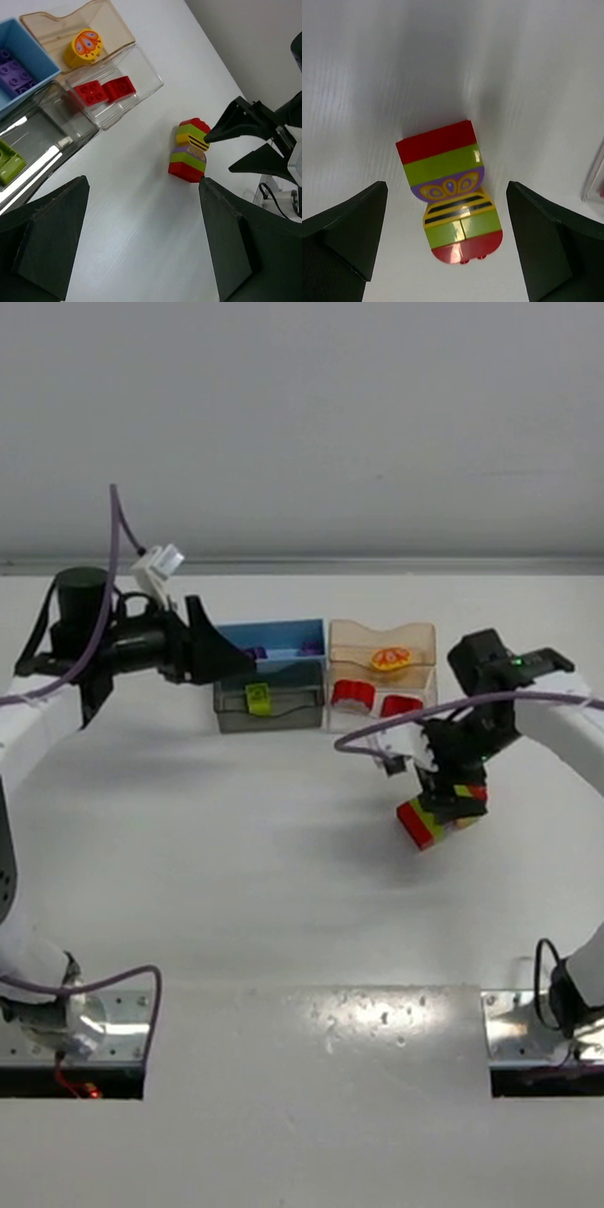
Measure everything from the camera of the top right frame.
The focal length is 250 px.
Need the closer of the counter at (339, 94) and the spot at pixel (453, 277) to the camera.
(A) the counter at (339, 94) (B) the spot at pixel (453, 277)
(A) the counter at (339, 94)
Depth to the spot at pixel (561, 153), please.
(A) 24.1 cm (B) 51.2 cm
(A) 24.1 cm
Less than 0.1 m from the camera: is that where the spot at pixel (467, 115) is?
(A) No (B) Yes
(A) No
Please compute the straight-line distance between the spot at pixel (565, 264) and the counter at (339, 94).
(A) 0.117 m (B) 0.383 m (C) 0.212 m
(C) 0.212 m
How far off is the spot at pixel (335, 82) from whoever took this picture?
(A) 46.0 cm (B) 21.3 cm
(B) 21.3 cm
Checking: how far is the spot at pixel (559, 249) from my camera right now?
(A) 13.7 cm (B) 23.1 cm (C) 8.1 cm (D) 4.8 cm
(C) 8.1 cm
